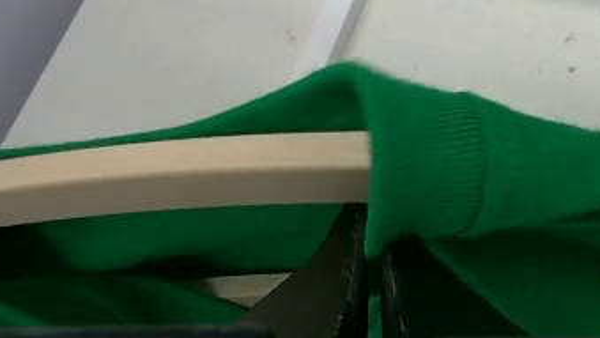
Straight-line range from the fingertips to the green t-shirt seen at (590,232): 4 cm.
